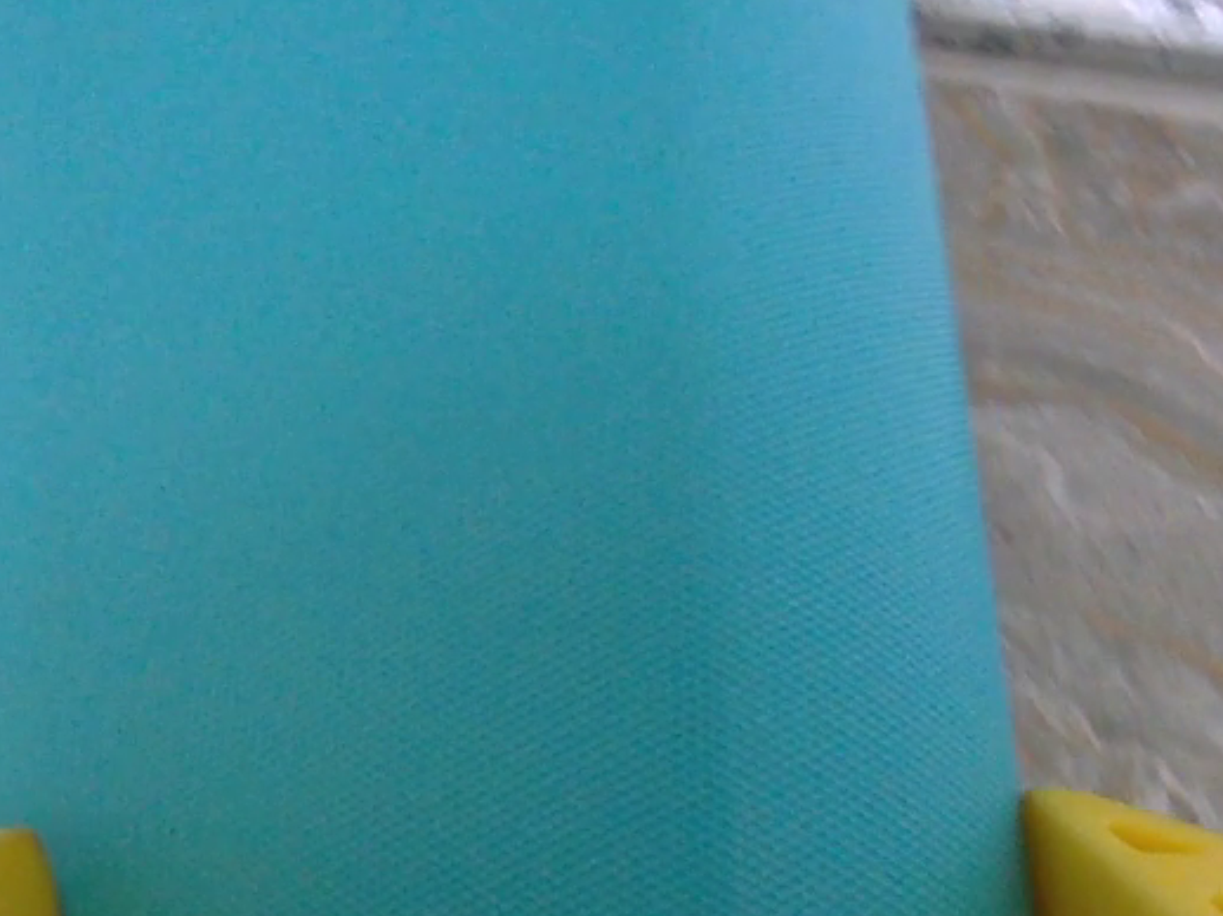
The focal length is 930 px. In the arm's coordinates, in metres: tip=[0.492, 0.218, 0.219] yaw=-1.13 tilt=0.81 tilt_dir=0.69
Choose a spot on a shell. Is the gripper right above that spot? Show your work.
Shell: pixel (348, 463)
Going straight down, the gripper lands at: (500, 857)
Error right in the picture ~ -0.015 m
Error up in the picture ~ 0.043 m
Picture right, in the arm's axes = (cos(yaw), sin(yaw)) = (cos(-1.13), sin(-1.13)) = (0.427, -0.904)
Picture up, in the arm's axes = (-sin(yaw), cos(yaw)) = (0.904, 0.427)
Move = error right * picture right + error up * picture up = -0.015 * (0.427, -0.904) + 0.043 * (0.904, 0.427) = (0.032, 0.032) m
New position = tip + move = (0.492, 0.218) + (0.032, 0.032) = (0.524, 0.250) m
Length of the move = sqrt(0.032**2 + 0.032**2) = 0.045 m
Lined up (within 0.02 m)? 0.045 >= 0.02, so no
